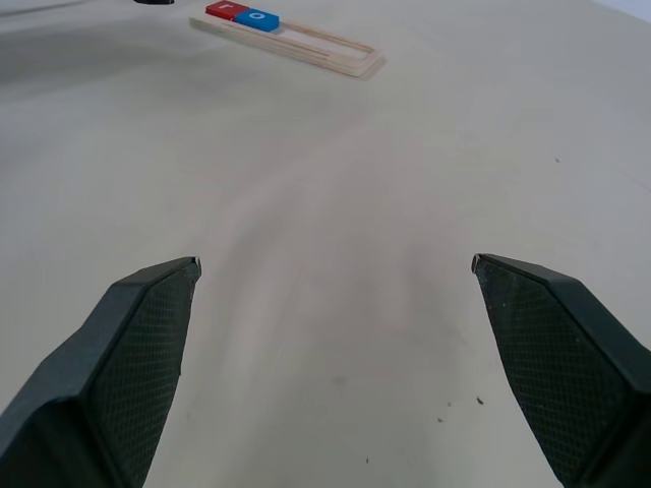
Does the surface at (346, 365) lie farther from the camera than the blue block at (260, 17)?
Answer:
No
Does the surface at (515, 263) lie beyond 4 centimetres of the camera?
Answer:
Yes
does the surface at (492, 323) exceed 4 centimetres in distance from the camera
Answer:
Yes
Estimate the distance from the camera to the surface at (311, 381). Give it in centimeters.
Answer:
About 15.6 centimetres
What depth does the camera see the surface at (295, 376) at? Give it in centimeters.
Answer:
About 15.6 centimetres
